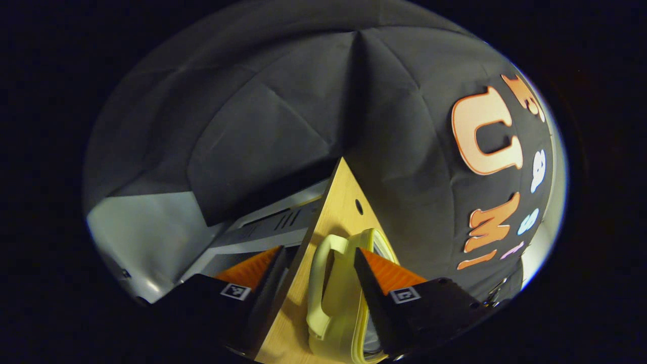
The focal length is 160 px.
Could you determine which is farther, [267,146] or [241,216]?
[241,216]

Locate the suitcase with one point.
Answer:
[335,304]

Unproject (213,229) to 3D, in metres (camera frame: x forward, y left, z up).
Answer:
(0.735, 0.624, -0.287)

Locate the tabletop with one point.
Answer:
(343, 202)

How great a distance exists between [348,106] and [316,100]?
0.298ft

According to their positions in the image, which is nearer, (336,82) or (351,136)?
(336,82)

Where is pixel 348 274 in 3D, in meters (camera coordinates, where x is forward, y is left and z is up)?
(0.169, -0.031, -0.125)

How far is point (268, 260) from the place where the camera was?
0.110 metres

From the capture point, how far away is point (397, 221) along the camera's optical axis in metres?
0.521

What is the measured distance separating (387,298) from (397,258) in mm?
699

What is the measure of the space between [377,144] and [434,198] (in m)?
0.270

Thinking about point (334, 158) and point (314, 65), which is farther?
point (334, 158)

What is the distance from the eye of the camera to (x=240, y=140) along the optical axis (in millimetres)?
466

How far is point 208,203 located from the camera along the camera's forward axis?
0.641 meters

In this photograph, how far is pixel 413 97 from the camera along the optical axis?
1.049 ft

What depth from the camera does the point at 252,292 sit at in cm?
6.6

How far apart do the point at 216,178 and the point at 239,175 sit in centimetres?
11.7

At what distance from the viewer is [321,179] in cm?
57.1

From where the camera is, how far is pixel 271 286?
8.7cm
